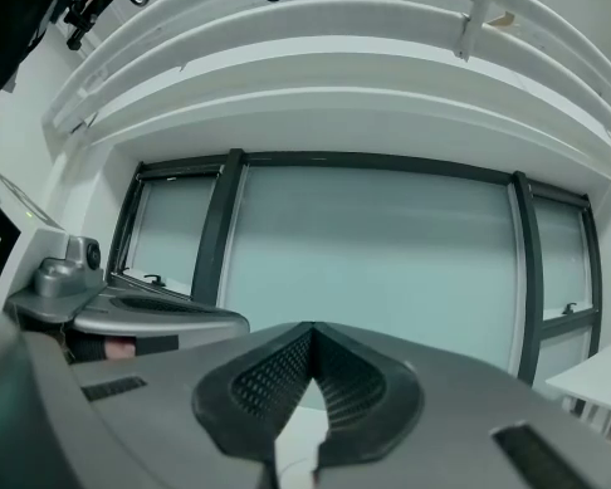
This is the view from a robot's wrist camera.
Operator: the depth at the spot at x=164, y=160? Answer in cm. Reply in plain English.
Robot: The spot at x=164, y=160 appears at a camera distance of 108.7cm.
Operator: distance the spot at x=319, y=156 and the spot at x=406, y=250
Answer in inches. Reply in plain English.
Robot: Measured in 3D, the distance from the spot at x=319, y=156 to the spot at x=406, y=250 is 24.7in.
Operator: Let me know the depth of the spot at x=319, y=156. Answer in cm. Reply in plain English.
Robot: From where the picture was taken, the spot at x=319, y=156 is about 90.4cm away.
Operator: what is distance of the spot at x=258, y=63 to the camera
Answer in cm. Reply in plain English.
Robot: The spot at x=258, y=63 has a depth from the camera of 62.1cm.
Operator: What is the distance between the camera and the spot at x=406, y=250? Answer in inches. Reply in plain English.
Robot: Measured from the camera, the spot at x=406, y=250 is 32.0in away.
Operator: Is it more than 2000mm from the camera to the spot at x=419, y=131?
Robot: No
